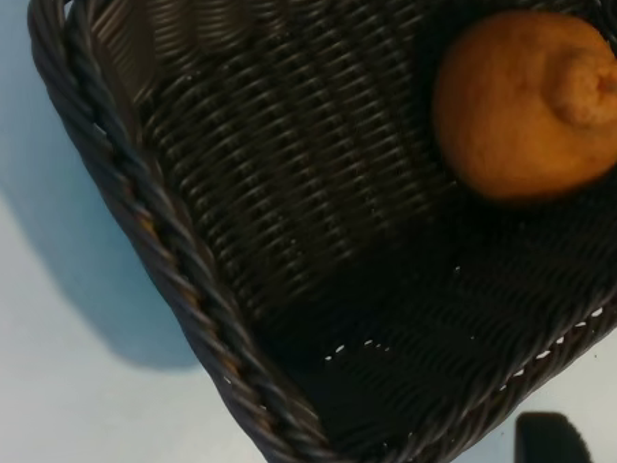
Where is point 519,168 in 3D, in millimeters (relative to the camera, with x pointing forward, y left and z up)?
(279, -85, 25)

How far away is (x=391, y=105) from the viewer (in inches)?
11.63

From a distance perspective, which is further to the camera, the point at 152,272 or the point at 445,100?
the point at 445,100

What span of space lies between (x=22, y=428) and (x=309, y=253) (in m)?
0.125

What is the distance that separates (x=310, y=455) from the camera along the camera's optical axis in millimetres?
211

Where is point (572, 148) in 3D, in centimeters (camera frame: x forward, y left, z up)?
(27.2, -10.4, 3.3)

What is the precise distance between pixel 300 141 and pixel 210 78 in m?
0.042

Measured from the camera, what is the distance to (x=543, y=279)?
0.269m

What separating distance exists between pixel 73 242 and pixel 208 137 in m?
0.065

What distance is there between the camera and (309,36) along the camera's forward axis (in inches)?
11.00

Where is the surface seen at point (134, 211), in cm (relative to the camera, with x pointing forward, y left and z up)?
(19.4, 4.7, 0.6)

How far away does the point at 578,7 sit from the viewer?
1.062 ft

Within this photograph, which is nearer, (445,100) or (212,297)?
(212,297)

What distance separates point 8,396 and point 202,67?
0.141 meters

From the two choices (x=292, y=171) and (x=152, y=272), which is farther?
(x=292, y=171)

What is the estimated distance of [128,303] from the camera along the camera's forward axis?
0.933ft

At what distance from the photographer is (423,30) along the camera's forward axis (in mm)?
298

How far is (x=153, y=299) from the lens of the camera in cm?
28.8

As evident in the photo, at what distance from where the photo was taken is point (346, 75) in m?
0.286

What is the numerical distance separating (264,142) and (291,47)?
0.128 ft

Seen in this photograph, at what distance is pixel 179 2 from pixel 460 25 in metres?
0.128
